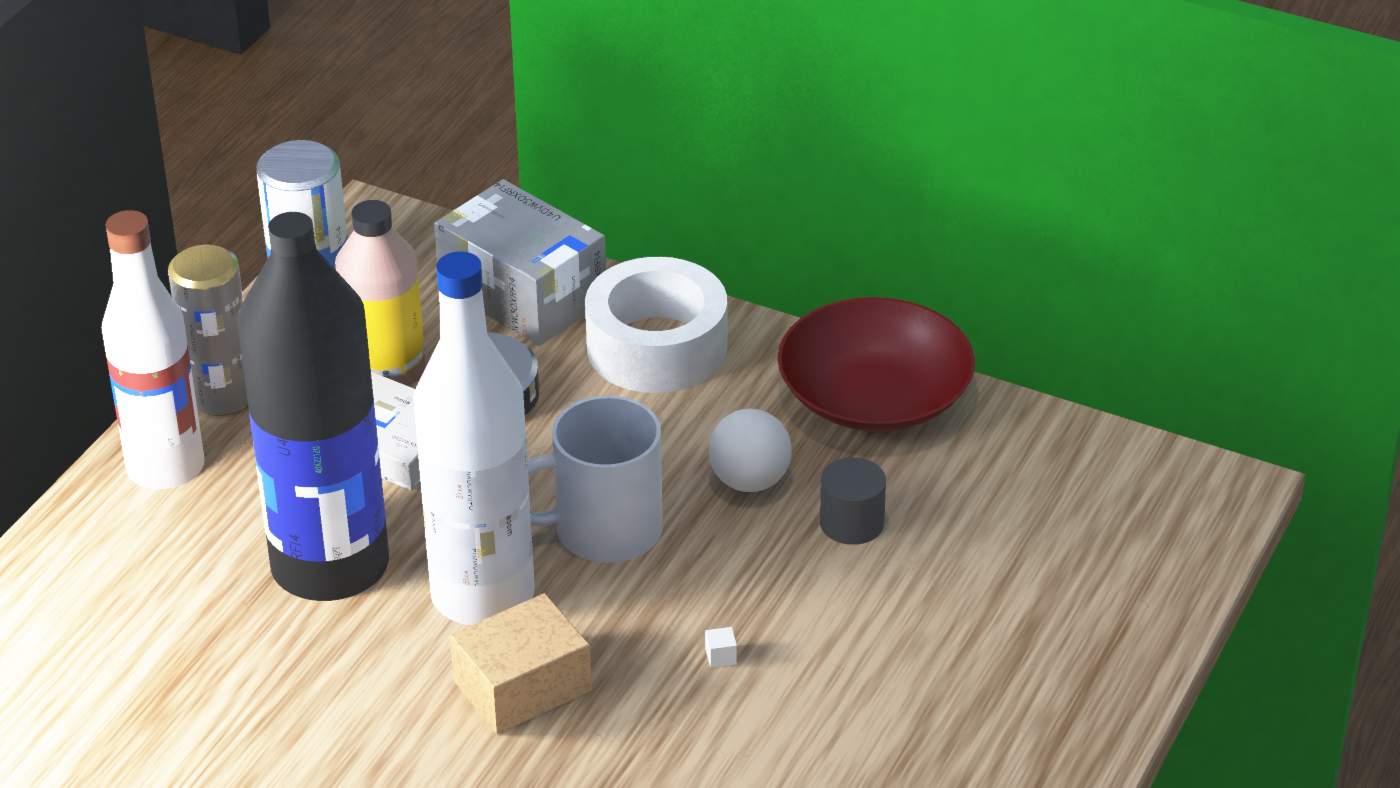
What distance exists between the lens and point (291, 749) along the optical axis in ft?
7.008

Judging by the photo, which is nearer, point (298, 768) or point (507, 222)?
point (298, 768)

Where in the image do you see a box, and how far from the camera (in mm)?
(525, 258), 2444 mm

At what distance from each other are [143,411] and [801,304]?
79.8 centimetres

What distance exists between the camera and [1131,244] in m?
2.672

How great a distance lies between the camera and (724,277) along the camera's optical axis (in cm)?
292.2

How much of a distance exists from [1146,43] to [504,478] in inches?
28.65

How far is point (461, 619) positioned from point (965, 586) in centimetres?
36.8

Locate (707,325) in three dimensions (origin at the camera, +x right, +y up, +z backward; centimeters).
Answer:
(0.6, 5.4, -240.9)

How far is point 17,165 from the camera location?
2551 mm

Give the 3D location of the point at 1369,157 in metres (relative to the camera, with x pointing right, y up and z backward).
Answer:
(0.544, 0.192, -2.505)

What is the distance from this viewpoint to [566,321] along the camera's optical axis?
247.9 centimetres

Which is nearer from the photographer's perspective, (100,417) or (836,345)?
(836,345)

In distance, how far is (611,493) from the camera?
2.231m

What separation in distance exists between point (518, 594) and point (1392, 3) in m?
2.391

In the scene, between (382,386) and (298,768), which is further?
(382,386)

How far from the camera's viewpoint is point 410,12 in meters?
4.242

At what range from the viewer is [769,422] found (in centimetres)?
230.4
